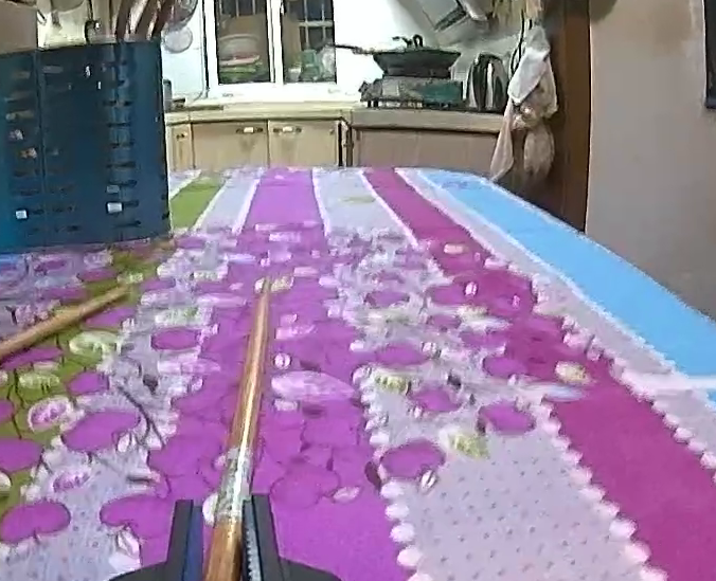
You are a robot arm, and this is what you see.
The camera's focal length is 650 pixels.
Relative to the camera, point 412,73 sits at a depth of 2347 millimetres.
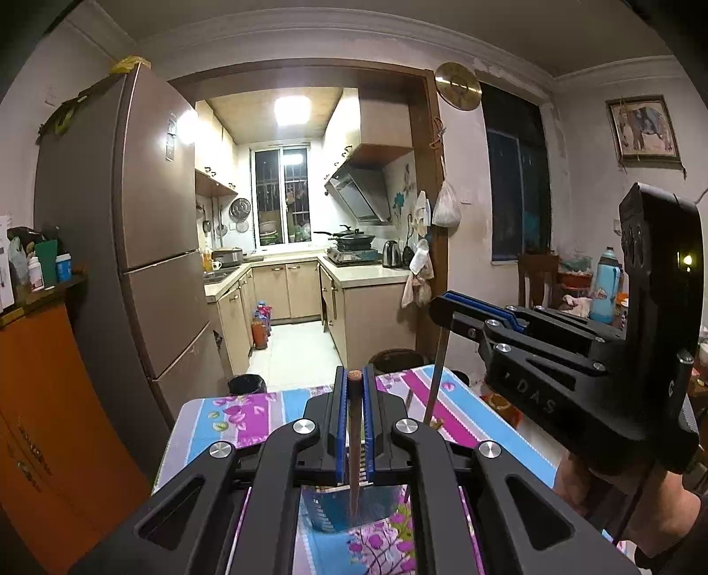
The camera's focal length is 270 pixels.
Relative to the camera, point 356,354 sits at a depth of 1881 millimetres.
